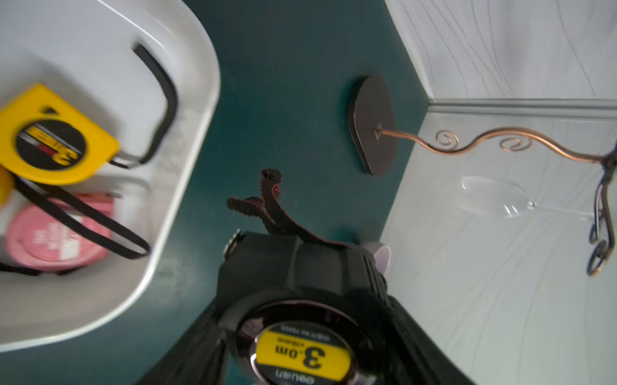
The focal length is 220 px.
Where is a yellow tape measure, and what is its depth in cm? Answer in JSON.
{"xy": [300, 352], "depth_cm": 7.0}
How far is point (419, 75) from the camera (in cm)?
53.9
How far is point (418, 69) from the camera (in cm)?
52.3
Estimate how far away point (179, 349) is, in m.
0.059
